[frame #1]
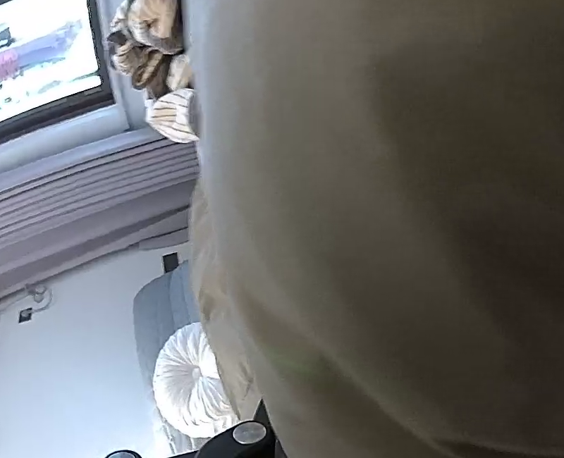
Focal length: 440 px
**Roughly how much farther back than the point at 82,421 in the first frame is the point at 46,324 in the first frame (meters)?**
0.38

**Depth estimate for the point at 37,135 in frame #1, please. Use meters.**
1.85

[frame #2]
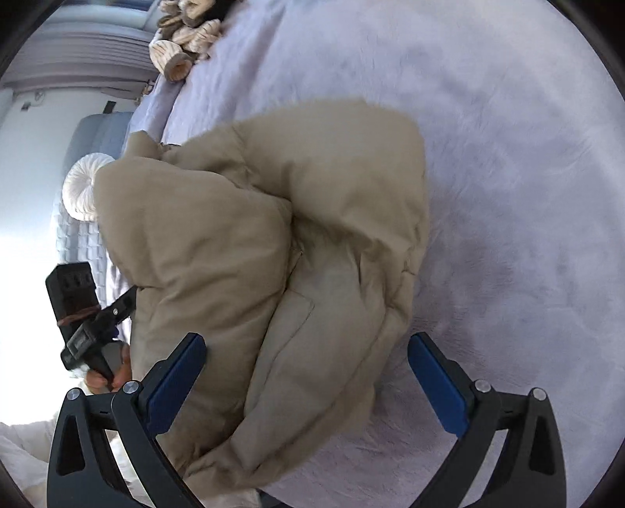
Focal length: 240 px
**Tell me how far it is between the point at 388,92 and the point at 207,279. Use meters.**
0.19

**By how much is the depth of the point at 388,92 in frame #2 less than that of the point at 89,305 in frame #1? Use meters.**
1.88

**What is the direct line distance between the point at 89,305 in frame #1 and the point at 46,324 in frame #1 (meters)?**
0.26

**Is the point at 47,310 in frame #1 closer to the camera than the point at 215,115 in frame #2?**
no

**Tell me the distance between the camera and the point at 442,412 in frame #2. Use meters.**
0.07

